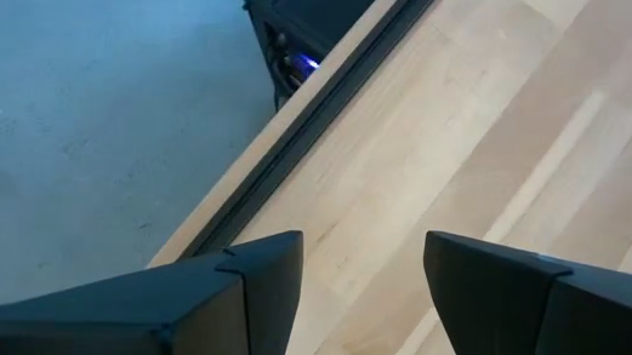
Of the point at (488, 229) and the point at (49, 72), is the latter farther from the camera?
A) Yes
B) No
A
how far away is the black frame rail at pixel (339, 95) from the camera in this shot
A) 26.0 inches
B) 12.3 inches
C) 5.8 inches
B
Checking: how far is the point at (317, 350) from the black frame rail at pixel (339, 95)?
A) 15.5 inches
B) 7.7 inches
B
If I'm looking through this camera, how far away is the point at (611, 233)?
A) 11.7 inches
B) 24.7 inches
C) 52.3 inches
A
